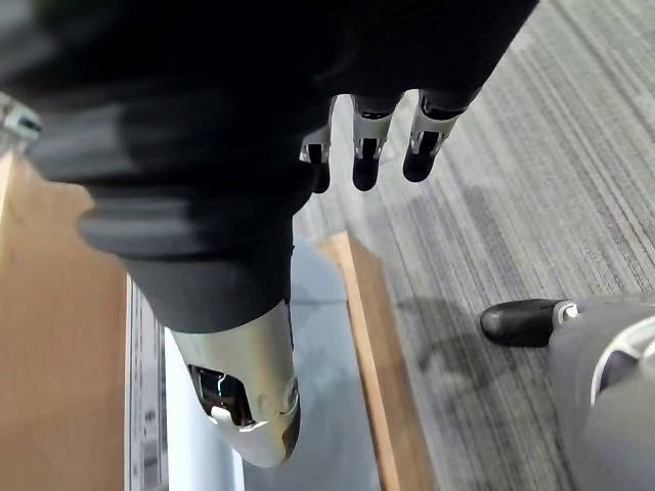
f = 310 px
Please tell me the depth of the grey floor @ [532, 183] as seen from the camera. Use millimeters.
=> About 540 mm.
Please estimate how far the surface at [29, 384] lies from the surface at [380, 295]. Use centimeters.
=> That's roughly 48.3 cm.
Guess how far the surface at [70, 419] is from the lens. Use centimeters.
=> 12.0 cm, roughly.
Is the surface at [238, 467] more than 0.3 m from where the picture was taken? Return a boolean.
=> false
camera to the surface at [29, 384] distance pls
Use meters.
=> About 0.125 m from the camera.
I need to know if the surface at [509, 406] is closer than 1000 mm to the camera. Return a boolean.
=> true
